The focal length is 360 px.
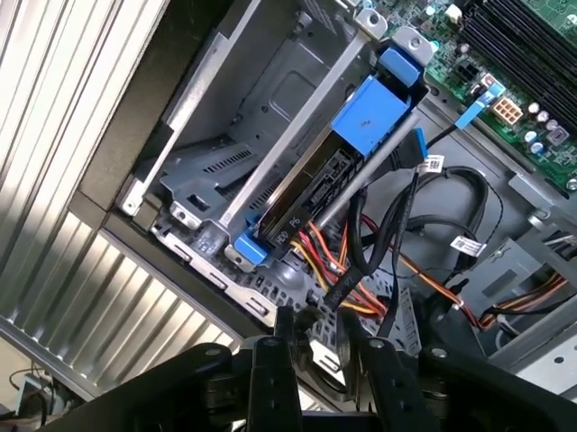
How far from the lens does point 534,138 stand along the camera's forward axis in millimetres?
258

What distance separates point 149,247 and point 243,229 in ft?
0.164

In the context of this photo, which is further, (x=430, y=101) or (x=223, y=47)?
(x=430, y=101)

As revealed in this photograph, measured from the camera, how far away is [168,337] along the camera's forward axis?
419 millimetres

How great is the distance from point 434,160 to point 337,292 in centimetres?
13.7

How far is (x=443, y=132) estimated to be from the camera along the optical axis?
0.262 metres

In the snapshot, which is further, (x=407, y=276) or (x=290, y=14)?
(x=407, y=276)

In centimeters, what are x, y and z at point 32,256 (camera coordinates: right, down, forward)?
(-30.7, 4.3, 42.0)

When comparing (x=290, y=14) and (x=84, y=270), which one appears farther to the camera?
(x=84, y=270)

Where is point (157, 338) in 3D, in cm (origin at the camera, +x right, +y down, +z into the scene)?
(-15.8, 14.2, 42.4)

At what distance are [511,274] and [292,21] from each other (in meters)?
0.249

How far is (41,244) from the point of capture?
16.17 inches

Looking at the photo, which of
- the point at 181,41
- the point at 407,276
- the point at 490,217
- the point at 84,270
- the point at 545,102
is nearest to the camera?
the point at 181,41

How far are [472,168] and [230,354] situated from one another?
257mm

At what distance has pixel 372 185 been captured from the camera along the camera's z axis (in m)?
0.312

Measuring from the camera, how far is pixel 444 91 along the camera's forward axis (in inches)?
10.73

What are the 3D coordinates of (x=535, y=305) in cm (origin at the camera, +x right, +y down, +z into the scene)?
(20.2, 7.0, 28.9)

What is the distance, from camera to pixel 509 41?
0.242m

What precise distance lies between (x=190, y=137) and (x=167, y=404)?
0.171 meters

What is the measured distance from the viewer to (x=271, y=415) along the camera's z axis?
3.00 inches

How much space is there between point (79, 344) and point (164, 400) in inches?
17.79

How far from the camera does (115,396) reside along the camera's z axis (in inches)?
3.33

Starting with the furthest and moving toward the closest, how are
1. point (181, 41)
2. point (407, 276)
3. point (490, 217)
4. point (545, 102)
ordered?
point (407, 276)
point (490, 217)
point (545, 102)
point (181, 41)
